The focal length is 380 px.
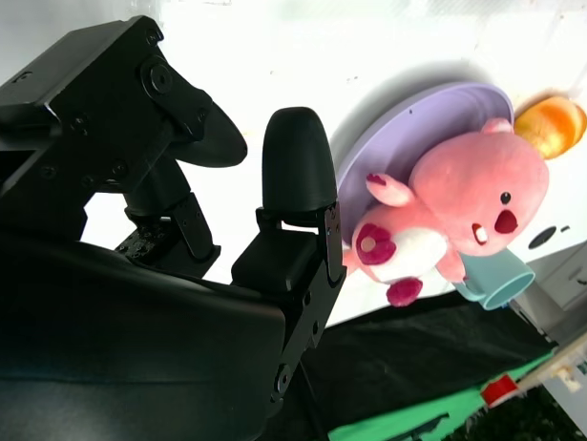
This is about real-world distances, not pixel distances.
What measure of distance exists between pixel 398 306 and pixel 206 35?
861 mm

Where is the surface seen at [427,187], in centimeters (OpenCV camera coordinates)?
(11.6, -2.9, 32.7)

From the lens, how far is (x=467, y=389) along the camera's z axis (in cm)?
91.4

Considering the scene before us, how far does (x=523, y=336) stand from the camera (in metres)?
1.024

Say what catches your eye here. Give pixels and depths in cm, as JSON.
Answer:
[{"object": "doll", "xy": [456, 206], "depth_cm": 30.7}]

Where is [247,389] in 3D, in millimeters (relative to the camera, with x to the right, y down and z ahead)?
(-10, 36, 80)

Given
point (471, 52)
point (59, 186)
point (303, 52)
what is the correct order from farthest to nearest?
point (471, 52) → point (303, 52) → point (59, 186)

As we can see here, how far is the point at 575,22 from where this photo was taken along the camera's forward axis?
1.096 feet

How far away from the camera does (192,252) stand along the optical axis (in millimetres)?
126

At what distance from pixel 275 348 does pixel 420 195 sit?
279mm

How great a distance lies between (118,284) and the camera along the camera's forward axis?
61 mm

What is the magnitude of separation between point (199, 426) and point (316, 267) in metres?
0.058

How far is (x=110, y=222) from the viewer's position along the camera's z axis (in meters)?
0.286

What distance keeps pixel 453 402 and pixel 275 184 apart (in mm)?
1041

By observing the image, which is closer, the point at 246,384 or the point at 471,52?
the point at 246,384

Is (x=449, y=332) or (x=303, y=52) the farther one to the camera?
(x=449, y=332)

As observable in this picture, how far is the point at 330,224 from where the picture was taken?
0.416 feet

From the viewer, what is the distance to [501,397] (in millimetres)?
969
